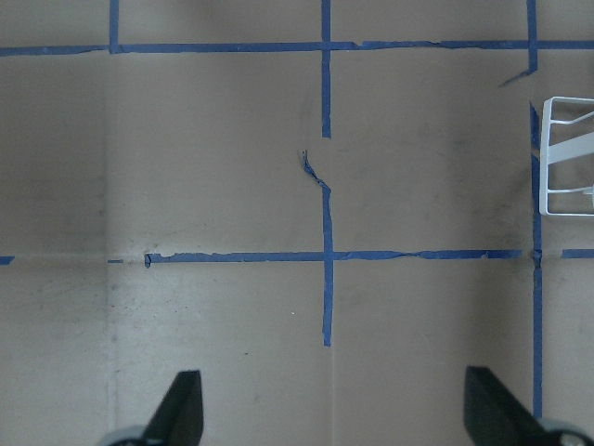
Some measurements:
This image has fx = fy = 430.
- How far back from the lens is point (228, 282)? No need to be exact. Reply in plain English.
- By my estimate, point (228, 282) is 48 centimetres from the camera.
- How far apart, point to point, are point (485, 382) and point (430, 42)? No need to be exact. Reply in plain English.
- The distance of point (485, 382) from point (430, 42) is about 44 centimetres.
- Length of the straight line joining point (228, 282) and point (3, 332)? No need to be exact. Reply in plain English.
- The 3D distance between point (228, 282) and point (3, 332) comes to 26 centimetres.
- Estimate the extra distance from the camera to point (454, 102) compared with point (485, 382). No need to be exact. Reply in plain English.
- Along the optical axis, point (454, 102) is offset behind point (485, 382) by 35 centimetres.
- What is the depth value of point (3, 332)? No need to be exact. Reply in plain English.
- The distance between the lens and point (3, 332) is 48 centimetres.
- Along the viewing direction, how far away is point (430, 42)? No need to be exact. Reply in plain English.
- Point (430, 42) sits 49 centimetres from the camera.
- what depth is point (452, 151) at
No need to be exact. Reply in plain English.
- The camera sees point (452, 151) at a depth of 49 centimetres.
